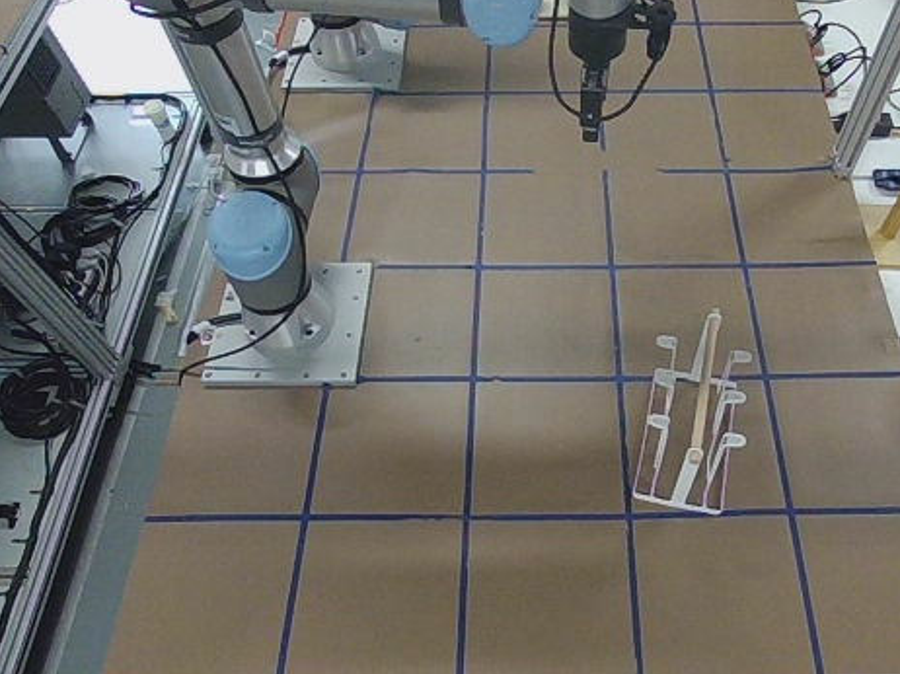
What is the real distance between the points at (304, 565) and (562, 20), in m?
0.80
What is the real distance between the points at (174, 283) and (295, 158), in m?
1.48
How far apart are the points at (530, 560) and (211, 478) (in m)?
0.51
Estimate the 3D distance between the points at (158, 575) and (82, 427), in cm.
109.7
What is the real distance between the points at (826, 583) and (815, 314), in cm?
47.7
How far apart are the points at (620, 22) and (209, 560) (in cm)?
90.9
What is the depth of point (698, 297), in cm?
126.0
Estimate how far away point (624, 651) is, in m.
0.97
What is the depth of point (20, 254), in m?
1.62
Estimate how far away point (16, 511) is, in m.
1.78
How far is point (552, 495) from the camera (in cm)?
107.9
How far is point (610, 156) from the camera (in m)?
1.44
